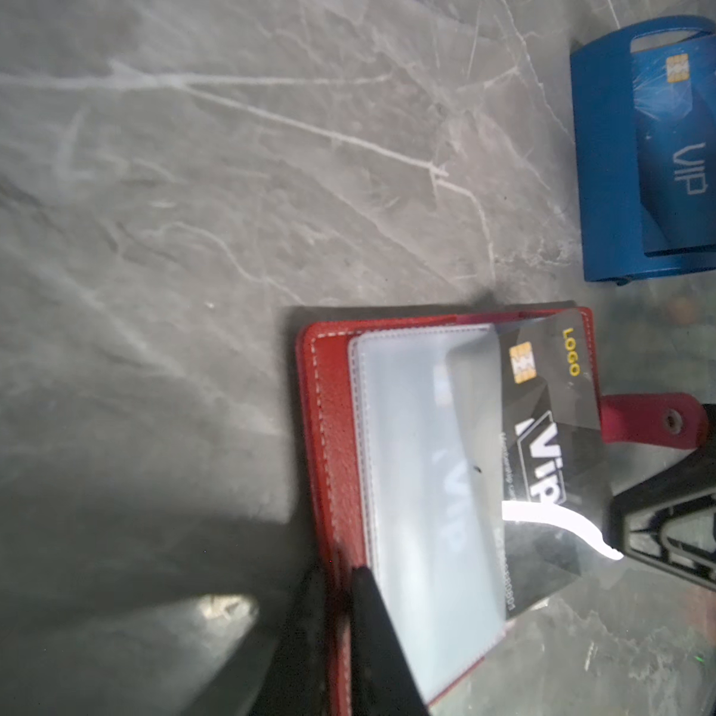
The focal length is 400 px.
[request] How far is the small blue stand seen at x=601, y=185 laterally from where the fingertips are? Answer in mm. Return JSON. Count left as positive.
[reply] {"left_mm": -129}
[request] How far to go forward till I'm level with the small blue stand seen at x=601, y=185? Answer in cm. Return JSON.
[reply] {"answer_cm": 14.5}
